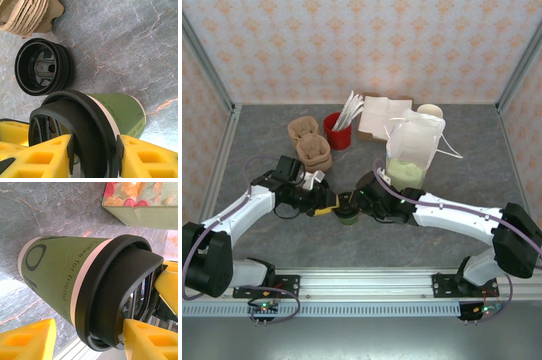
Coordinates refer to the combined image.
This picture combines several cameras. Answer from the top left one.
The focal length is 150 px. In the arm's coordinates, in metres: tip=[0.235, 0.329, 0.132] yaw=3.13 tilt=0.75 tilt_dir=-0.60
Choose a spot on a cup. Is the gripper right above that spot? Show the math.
Cup: at (124, 109)
Where the gripper would land: (96, 141)
Offset right in the picture ≈ -0.008 m, ignoring height (the point only appears right of the landing spot because of the viewpoint)
Offset up in the picture ≈ 0.010 m
Picture right, in the arm's axes = (cos(yaw), sin(yaw)) = (cos(3.13), sin(3.13)) = (-1.000, 0.012)
Picture up, in the arm's axes = (-sin(yaw), cos(yaw)) = (-0.012, -1.000)
Move = offset right × picture right + offset up × picture up = -0.008 × (-1.000, 0.012) + 0.010 × (-0.012, -1.000) = (0.008, -0.010) m
Goal = tip + move = (0.235, 0.329) + (0.008, -0.010) = (0.243, 0.319) m
Length of the move = √(0.008² + (-0.010)²) = 0.013 m
Lined up (within 0.02 m)? 0.013 < 0.02, so yes
